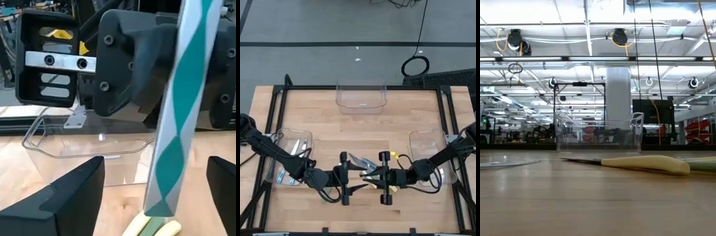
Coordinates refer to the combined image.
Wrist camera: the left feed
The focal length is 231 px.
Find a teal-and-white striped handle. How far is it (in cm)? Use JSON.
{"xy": [177, 122], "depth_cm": 8.2}
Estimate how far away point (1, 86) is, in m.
3.64
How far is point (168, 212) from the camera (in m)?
0.10
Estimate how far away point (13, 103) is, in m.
3.02
